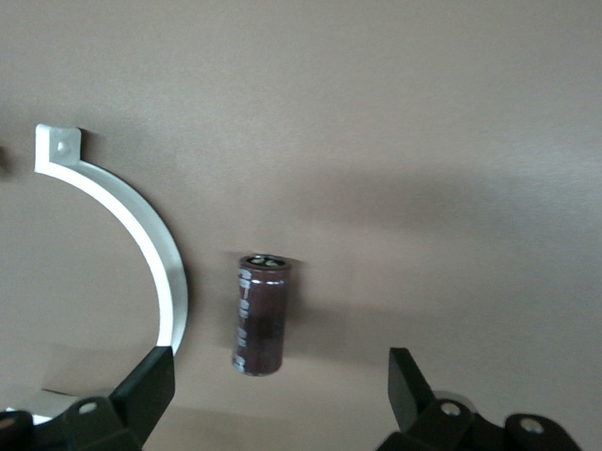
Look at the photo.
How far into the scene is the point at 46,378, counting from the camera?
24.1 cm

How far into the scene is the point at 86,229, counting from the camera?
22.0 cm

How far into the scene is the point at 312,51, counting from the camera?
19.2 cm

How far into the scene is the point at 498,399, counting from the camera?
21.7 cm

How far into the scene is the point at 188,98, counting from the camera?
20.2 cm

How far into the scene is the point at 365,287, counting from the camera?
21.2 cm

